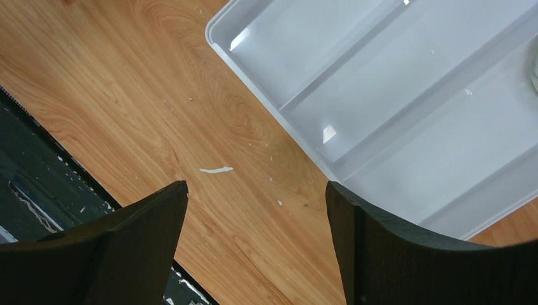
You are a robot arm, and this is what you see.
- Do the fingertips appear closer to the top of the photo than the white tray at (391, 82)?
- No.
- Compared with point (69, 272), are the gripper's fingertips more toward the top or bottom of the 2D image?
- Top.
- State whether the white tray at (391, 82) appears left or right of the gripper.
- Right.
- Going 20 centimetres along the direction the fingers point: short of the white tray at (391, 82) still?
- No.
